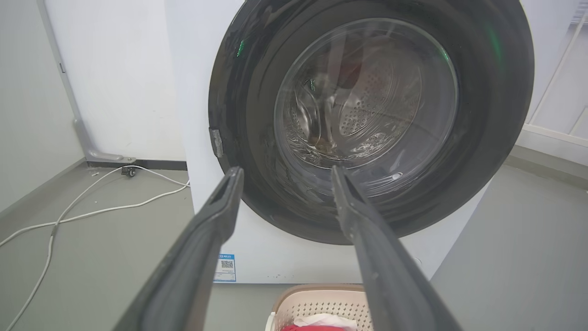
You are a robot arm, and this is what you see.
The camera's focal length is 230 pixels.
Q1. Is a laundry basket visible? Write 1 for yes and 0 for no.
A1. 1

Q2. What's the camera depth reading for the surface at column 145, row 127 (inches)? Roughly is fine.
A2. Its depth is about 41 in.

